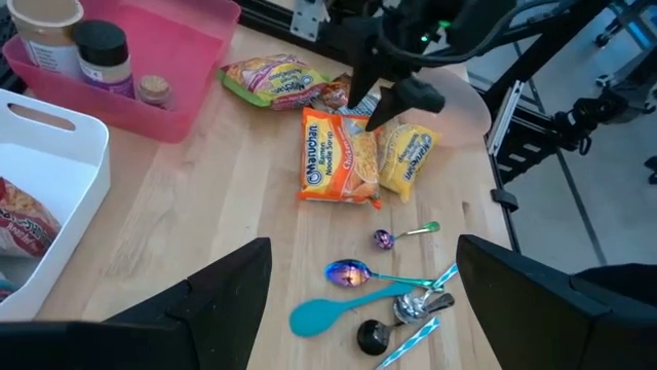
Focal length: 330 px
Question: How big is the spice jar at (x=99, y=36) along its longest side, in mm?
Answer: 69 mm

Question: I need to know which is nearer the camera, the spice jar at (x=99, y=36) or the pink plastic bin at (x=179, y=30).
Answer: The spice jar

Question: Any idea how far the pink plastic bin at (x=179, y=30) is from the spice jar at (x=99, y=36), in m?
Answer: 0.227 m

